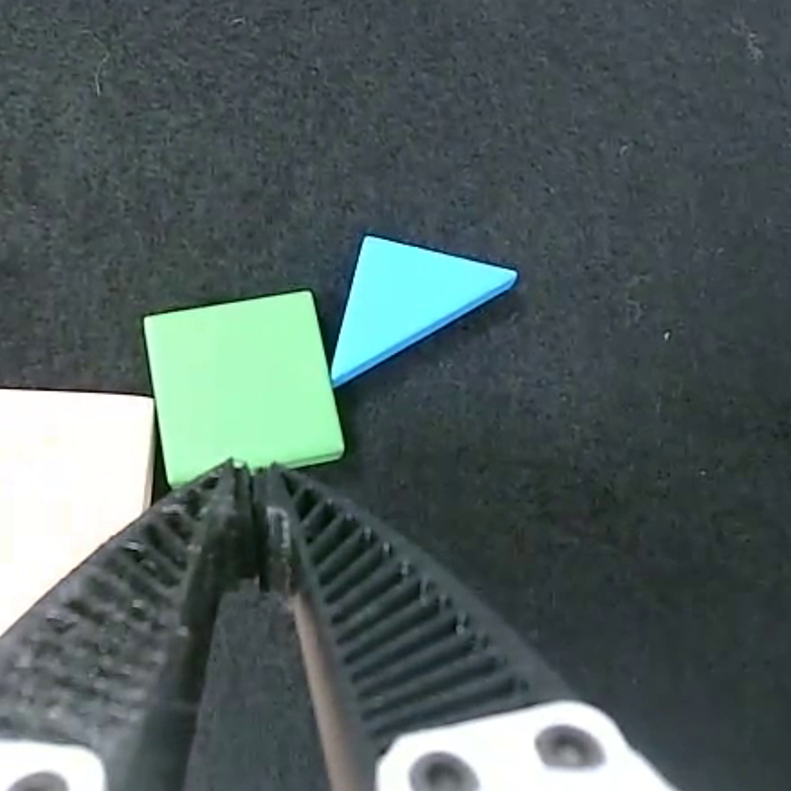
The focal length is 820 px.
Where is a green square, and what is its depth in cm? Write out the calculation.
Location: (242, 382)
Opposite edges: (156, 402), (329, 374)
Apparent size = √((329 - 156)² + (402 - 374)²) = 175 px
Real size ≈ 3.5 cm
Distance from the camera = focal length · real size / apparent size = 820 · 3.5 / 175 = 16.4 cm
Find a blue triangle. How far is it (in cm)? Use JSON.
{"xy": [409, 290], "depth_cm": 17.5}
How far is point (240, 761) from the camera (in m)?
0.15
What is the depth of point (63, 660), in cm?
8.9
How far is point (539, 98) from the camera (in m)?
0.20
